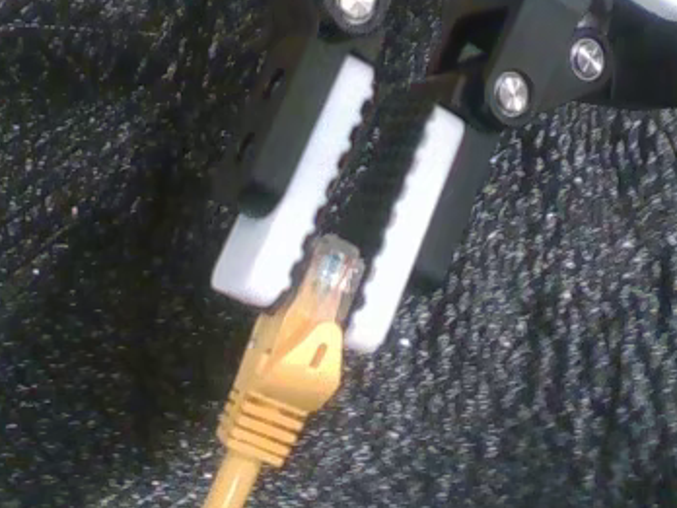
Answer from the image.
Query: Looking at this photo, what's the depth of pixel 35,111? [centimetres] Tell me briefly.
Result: The depth is 49.8 cm.
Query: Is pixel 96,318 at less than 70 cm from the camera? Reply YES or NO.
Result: YES
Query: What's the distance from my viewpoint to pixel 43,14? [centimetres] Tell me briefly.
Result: Its depth is about 50.0 cm.
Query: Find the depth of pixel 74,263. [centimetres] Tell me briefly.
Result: Depth: 49.5 cm.
